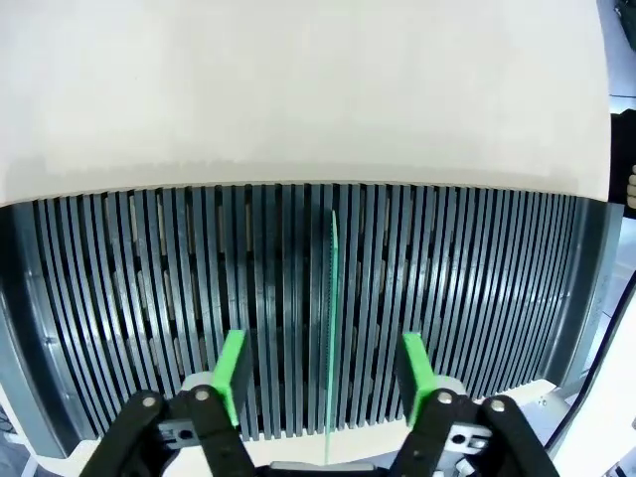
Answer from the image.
<question>Camera distance of point <395, 243>?</question>
<answer>Close to 20.9cm.</answer>
<question>Give the depth of point <107, 33> relative to the camera.</question>
<answer>Estimated at 15.8cm.</answer>
<question>How far does point <96, 208> lie from the point of view of this shot?</question>
<answer>It's roughly 16.5cm from the lens.</answer>
<question>For point <560, 136> and point <294, 267>, which is farther from the camera?</question>
<answer>Point <560, 136>, I'd say.</answer>
<question>How far away does point <428, 206> sit from the point where this was shot?</question>
<answer>I'd say 20.8cm.</answer>
